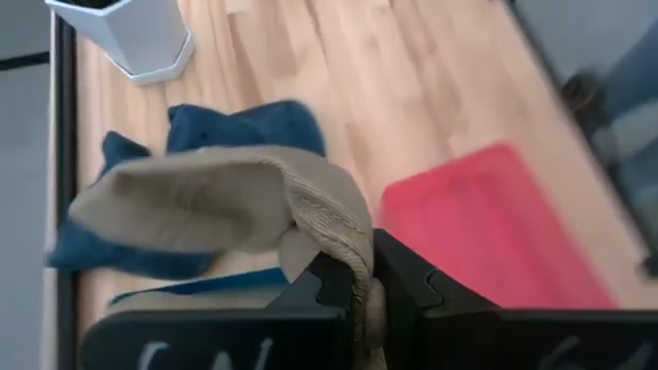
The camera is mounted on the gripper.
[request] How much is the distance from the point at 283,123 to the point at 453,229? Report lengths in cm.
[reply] 27.2
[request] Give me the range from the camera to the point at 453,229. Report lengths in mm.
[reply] 446
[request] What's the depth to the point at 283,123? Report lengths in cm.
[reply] 45.6
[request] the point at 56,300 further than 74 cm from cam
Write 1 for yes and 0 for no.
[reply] 0
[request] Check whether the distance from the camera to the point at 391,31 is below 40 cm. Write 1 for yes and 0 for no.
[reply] 0
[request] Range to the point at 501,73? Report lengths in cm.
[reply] 53.0
